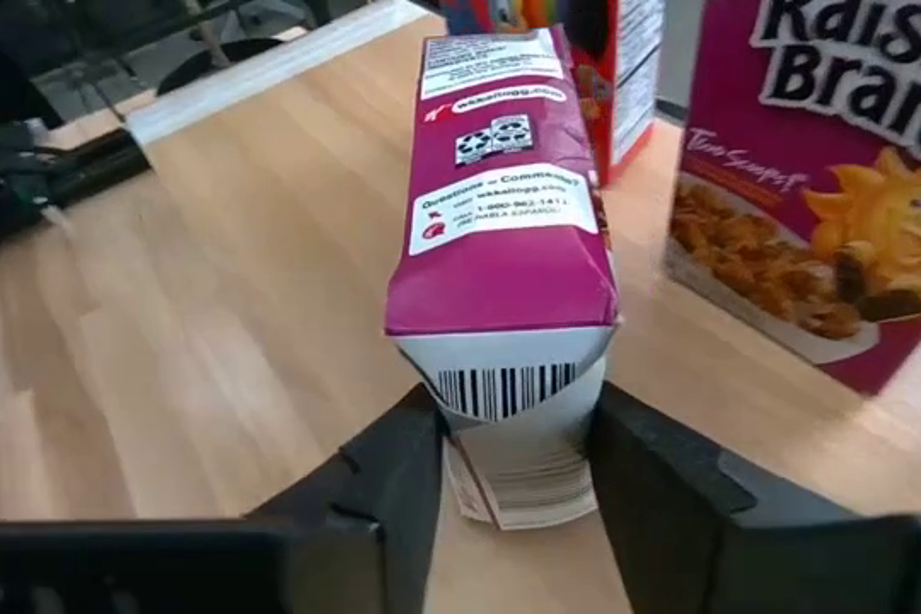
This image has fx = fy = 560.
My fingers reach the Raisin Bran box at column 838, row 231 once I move 0.077 m right, 0.027 m up and 0.032 m forward.
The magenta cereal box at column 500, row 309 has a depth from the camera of 0.078 m.
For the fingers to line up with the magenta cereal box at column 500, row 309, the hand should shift 0.006 m left.
